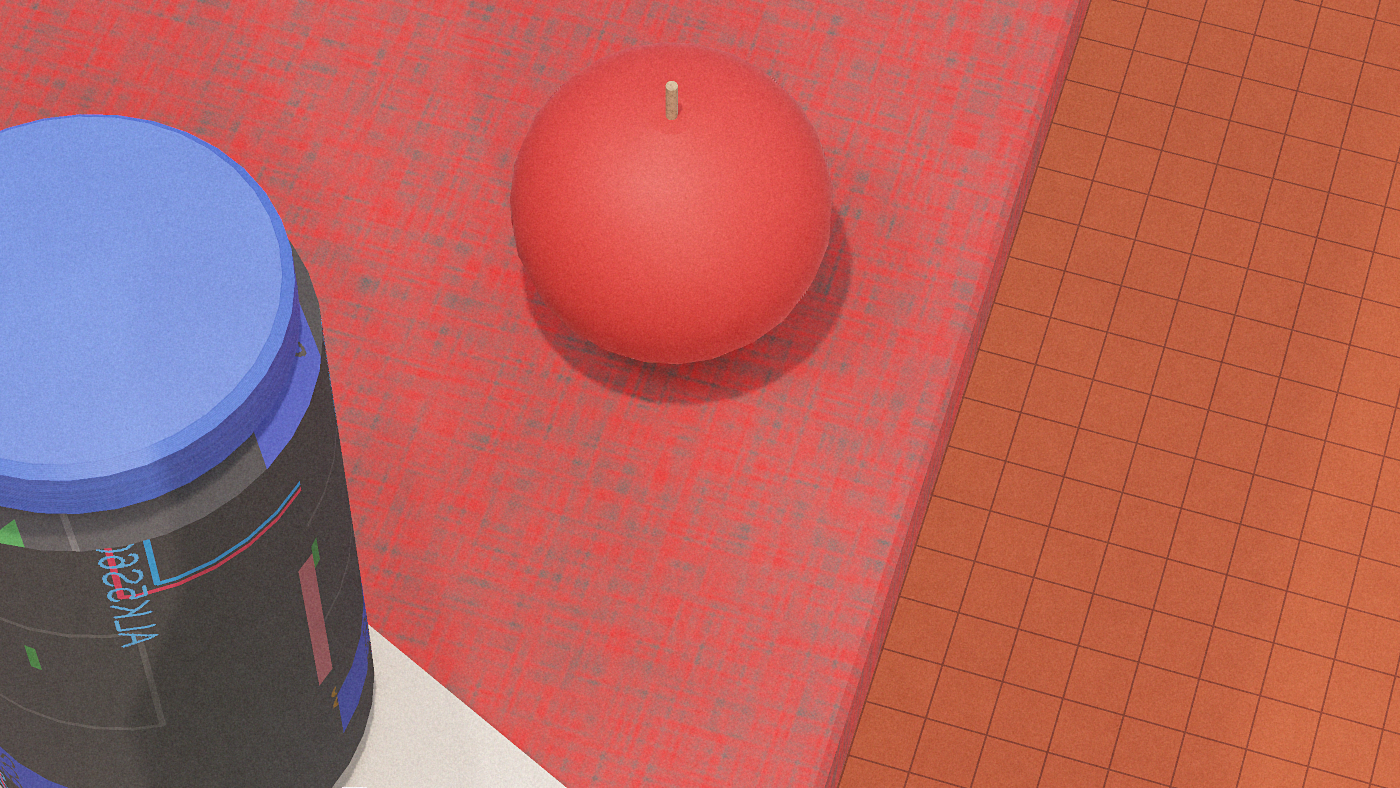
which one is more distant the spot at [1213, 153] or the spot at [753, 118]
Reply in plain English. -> Probably the spot at [1213, 153].
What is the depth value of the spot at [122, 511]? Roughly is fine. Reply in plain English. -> That's 60cm.
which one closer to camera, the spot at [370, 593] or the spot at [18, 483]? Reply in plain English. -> The spot at [18, 483] is nearer the lens.
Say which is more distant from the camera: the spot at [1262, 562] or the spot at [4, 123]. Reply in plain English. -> The more distant is the spot at [1262, 562].
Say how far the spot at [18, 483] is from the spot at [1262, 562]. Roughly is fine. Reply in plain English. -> The distance is about 95cm.
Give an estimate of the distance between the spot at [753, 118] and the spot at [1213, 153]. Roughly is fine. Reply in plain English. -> Close to 87cm.
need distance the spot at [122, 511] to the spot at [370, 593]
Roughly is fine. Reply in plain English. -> Estimated: 15cm.
